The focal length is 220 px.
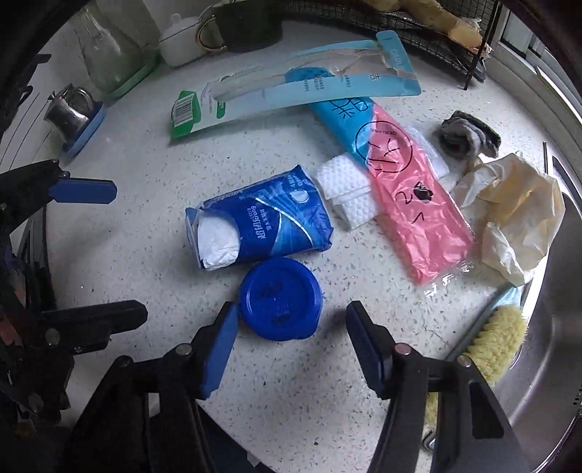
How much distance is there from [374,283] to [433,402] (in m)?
0.079

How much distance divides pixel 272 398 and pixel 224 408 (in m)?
0.034

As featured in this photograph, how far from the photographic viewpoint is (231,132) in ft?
0.536

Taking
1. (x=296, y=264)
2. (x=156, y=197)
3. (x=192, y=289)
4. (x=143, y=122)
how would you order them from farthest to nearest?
1. (x=143, y=122)
2. (x=156, y=197)
3. (x=192, y=289)
4. (x=296, y=264)

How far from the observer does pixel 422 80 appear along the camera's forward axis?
16.2cm

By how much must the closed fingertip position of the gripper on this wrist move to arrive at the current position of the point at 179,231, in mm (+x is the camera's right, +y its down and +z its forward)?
(-83, -48, 16)

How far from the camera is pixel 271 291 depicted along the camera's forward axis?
0.108 meters

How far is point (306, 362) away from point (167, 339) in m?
0.094

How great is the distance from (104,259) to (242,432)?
0.184m

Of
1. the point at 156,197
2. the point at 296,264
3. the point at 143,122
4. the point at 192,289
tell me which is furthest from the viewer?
the point at 143,122

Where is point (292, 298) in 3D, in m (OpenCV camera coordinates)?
(0.000, 0.024, 0.106)

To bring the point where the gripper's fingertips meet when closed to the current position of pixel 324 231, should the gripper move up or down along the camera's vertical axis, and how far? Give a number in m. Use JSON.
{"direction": "up", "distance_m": 0.045}

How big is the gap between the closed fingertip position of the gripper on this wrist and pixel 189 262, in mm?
76

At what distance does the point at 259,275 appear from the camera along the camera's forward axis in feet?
0.361

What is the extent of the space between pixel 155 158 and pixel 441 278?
251mm

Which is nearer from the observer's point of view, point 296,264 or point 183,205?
point 296,264

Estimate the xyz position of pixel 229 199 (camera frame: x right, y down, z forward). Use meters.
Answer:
(-0.035, -0.027, 0.118)

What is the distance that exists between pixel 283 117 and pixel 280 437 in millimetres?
233

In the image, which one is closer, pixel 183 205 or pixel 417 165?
pixel 417 165

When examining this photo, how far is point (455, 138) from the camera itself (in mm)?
117

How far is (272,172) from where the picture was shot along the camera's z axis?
147mm

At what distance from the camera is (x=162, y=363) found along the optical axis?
61 mm

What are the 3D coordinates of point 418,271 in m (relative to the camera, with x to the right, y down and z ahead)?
(0.073, 0.013, 0.114)

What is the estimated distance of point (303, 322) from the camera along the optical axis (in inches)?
4.05

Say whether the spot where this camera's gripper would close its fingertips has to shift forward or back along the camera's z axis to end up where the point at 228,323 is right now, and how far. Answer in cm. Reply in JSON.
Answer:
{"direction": "back", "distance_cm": 3.2}

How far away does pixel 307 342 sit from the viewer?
0.117 meters

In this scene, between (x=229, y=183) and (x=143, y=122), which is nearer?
(x=229, y=183)
